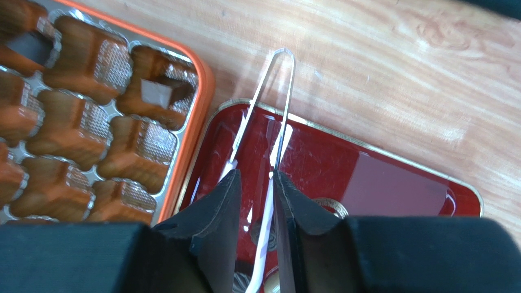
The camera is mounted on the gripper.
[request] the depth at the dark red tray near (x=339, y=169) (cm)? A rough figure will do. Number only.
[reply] 22
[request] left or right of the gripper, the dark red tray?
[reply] right
